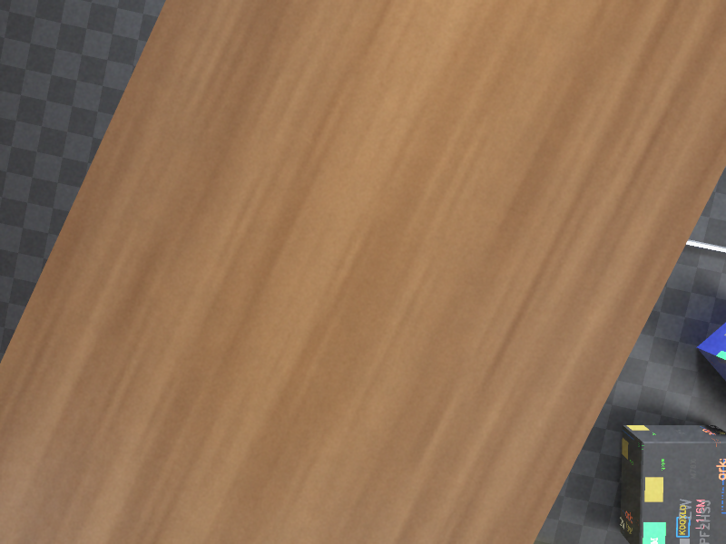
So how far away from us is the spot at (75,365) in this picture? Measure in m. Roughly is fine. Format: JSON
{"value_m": 0.25}

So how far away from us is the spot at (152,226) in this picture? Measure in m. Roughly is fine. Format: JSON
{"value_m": 0.24}

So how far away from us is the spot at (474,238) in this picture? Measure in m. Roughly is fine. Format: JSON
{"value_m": 0.24}

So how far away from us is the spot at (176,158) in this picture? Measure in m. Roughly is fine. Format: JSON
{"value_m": 0.24}

